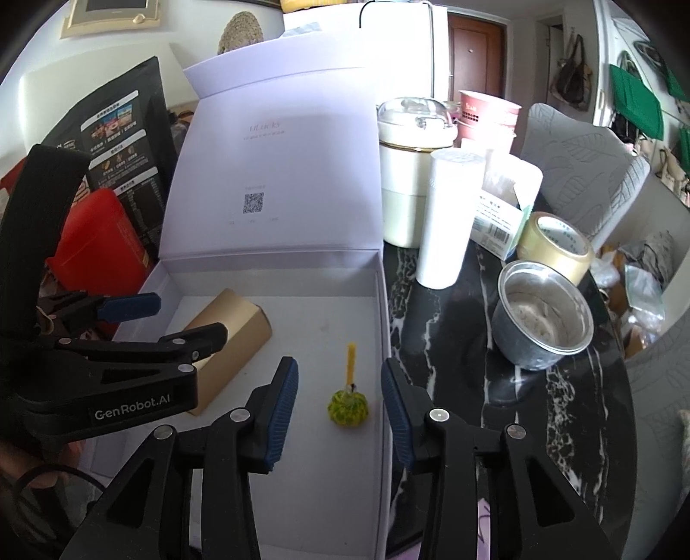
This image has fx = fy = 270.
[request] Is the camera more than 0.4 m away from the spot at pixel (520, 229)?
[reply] no
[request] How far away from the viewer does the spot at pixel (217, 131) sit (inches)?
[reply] 9.1 in
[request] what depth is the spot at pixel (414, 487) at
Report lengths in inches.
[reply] 5.3 in
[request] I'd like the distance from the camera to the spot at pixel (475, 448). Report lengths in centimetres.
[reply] 6.0 cm
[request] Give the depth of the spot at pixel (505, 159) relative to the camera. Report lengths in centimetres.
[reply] 23.1 cm
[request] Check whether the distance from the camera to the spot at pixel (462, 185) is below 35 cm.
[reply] yes
